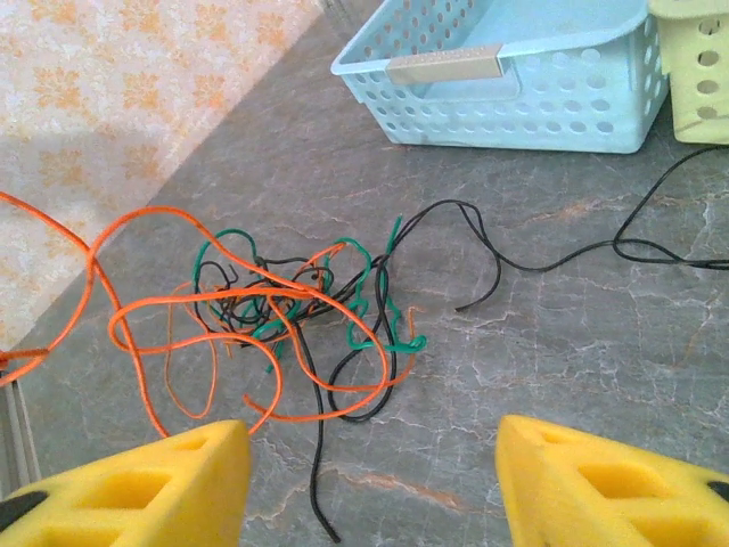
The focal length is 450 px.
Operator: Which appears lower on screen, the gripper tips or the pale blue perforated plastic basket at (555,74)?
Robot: the gripper tips
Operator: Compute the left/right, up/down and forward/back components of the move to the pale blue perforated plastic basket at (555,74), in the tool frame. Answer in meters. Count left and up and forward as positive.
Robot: (-0.095, 0.063, 0.180)
